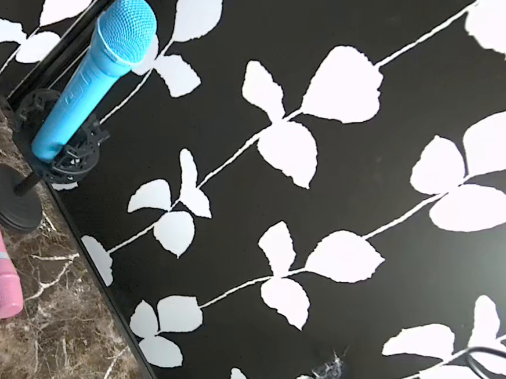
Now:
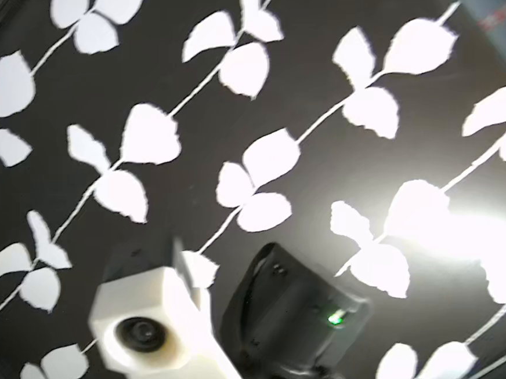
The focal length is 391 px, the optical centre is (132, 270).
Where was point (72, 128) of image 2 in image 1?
[252, 65]
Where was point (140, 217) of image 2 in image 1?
[304, 181]
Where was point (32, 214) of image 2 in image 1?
[185, 152]
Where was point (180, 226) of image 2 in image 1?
[350, 202]
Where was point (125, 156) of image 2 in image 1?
[305, 107]
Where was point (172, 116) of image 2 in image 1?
[379, 67]
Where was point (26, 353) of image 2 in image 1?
[145, 290]
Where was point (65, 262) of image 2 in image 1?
[206, 211]
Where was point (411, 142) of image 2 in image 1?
out of view
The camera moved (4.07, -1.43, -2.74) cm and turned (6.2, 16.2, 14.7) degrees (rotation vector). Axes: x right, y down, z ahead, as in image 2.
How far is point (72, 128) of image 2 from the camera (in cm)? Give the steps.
In image 1: (252, 65)
Lens distortion: small, but non-square pixels can throw off triangulation
Depth by eye ≈ 69.3 cm
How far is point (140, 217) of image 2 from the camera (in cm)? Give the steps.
In image 1: (304, 181)
Lens distortion: small, but non-square pixels can throw off triangulation
Depth by eye ≈ 70.8 cm
